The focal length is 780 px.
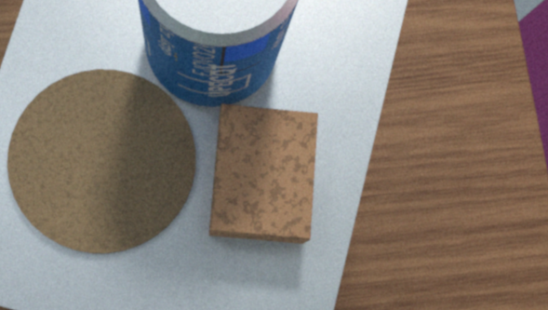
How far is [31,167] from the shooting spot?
40.7 cm

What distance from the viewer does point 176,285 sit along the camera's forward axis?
408 millimetres

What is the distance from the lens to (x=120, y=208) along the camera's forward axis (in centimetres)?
40.9

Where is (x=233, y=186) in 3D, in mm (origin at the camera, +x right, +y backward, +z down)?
(-20, -394, 16)

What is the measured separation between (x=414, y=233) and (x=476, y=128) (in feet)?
0.373

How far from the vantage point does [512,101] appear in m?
0.727

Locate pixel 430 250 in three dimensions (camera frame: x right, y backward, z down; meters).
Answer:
(0.137, -0.691, 0.084)

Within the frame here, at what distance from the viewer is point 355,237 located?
2.250 ft

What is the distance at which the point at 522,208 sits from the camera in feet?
2.323

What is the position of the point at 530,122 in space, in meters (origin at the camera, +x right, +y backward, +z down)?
(0.235, -0.725, -0.030)

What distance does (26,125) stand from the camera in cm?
41.1

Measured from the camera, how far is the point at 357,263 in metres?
0.682

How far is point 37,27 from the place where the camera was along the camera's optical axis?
1.399 ft
